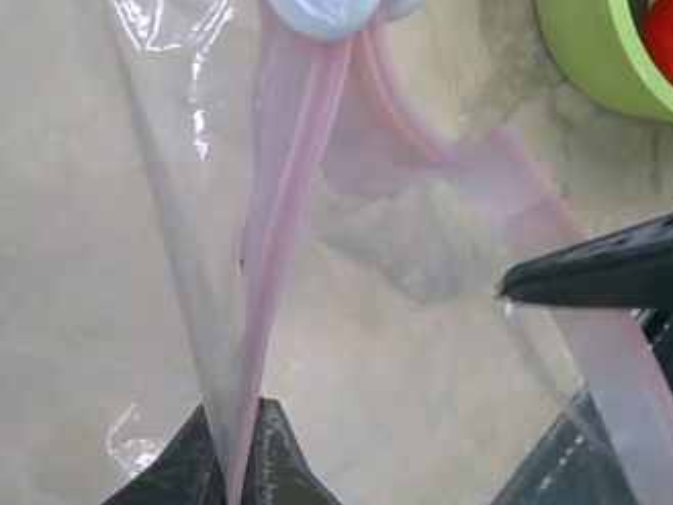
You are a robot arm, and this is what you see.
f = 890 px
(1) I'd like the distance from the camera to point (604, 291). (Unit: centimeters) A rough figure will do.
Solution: Point (604, 291) sits about 18 centimeters away.
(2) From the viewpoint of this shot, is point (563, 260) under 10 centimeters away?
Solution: No
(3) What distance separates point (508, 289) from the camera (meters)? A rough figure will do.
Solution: Somewhere near 0.19 meters.
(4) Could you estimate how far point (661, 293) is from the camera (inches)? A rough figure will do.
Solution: The camera is 7 inches from point (661, 293).
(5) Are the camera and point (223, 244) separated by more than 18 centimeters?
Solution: Yes
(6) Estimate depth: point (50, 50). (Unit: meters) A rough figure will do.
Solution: The camera is 0.34 meters from point (50, 50).
